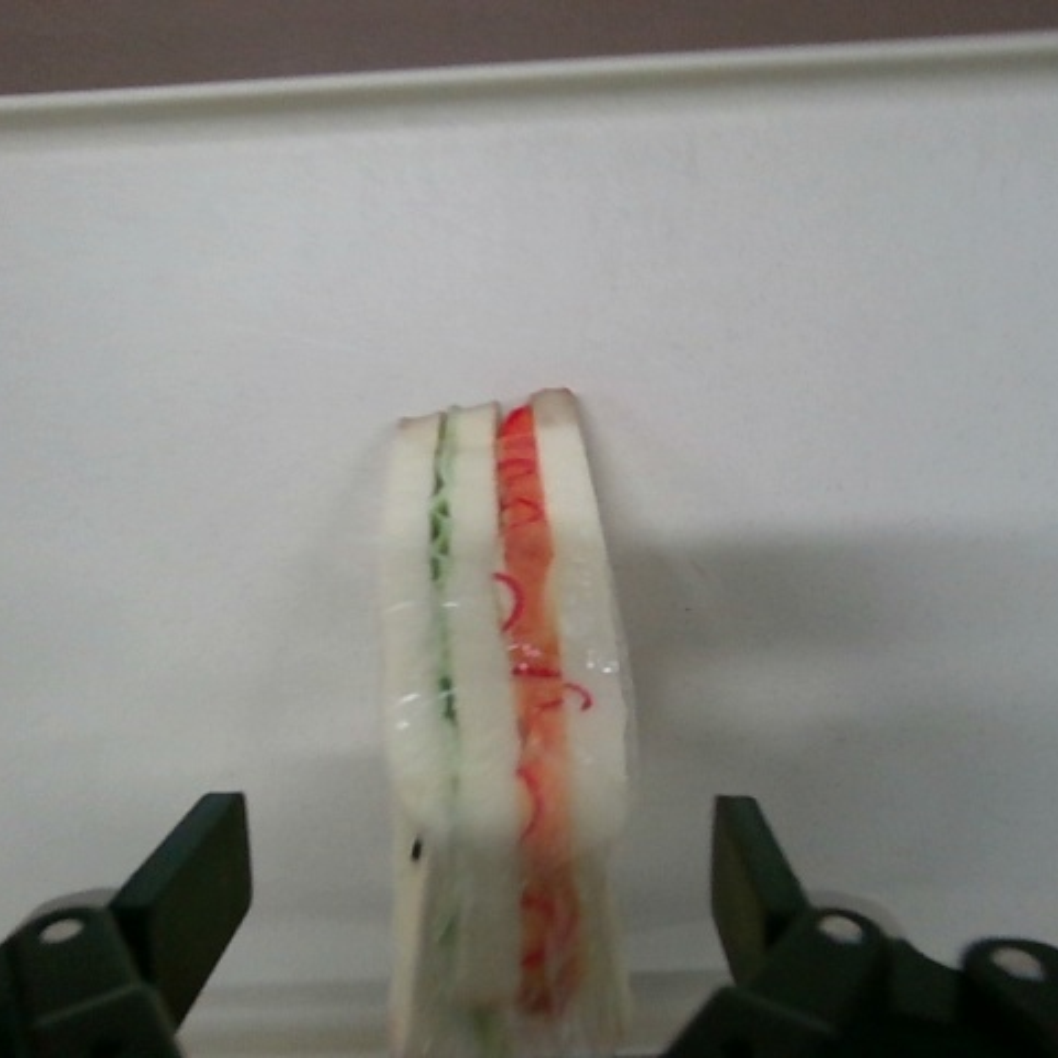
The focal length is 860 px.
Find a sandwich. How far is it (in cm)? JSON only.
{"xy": [501, 640], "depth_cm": 16.7}
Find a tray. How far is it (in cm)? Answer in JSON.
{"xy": [940, 331], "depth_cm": 22.1}
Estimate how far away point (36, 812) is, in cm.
24.5
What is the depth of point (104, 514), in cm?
23.1
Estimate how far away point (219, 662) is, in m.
0.237
